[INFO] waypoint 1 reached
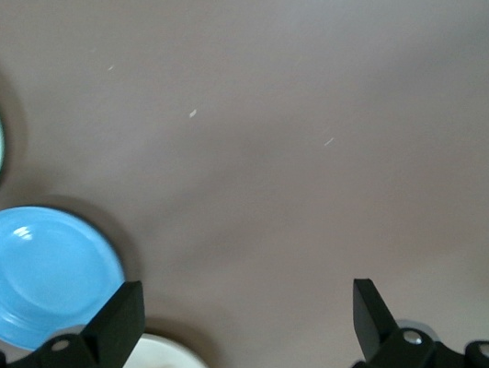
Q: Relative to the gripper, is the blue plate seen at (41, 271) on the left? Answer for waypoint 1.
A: Yes
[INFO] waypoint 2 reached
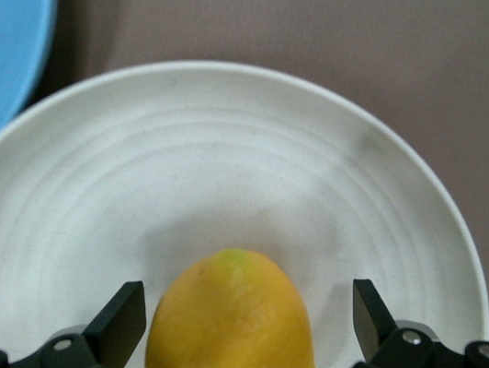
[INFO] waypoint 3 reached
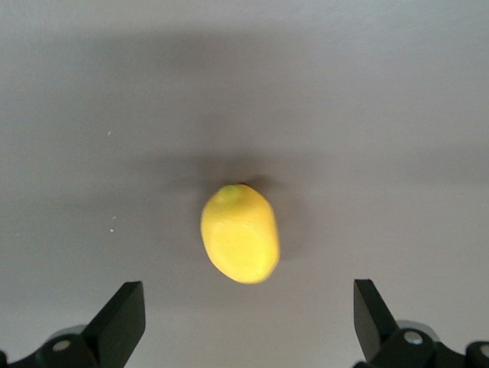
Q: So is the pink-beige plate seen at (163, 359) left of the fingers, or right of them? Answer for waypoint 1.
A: Left
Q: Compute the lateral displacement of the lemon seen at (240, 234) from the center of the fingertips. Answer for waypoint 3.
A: 1.3 centimeters to the left
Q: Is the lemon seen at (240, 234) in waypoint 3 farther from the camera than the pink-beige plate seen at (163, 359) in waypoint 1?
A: No
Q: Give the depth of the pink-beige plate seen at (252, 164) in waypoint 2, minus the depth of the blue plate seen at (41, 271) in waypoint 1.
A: -29.1 centimeters
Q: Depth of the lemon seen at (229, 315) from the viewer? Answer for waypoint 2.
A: 11.8 centimeters
